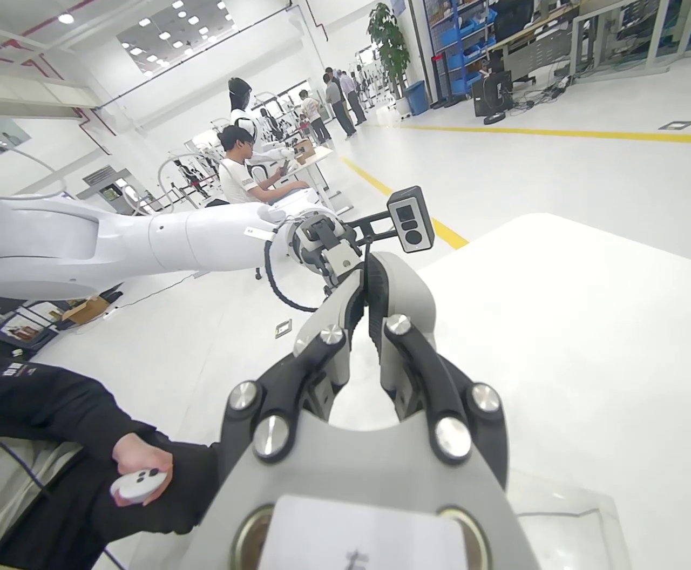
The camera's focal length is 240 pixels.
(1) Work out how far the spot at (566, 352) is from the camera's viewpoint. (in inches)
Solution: 12.4 in
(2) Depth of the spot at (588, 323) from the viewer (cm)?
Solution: 33.3 cm
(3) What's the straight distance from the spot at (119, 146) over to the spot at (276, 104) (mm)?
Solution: 3387 mm
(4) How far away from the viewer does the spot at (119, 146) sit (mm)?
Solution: 5063 mm
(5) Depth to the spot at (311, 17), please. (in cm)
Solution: 515.5 cm
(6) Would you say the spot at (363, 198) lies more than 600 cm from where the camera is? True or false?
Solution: False
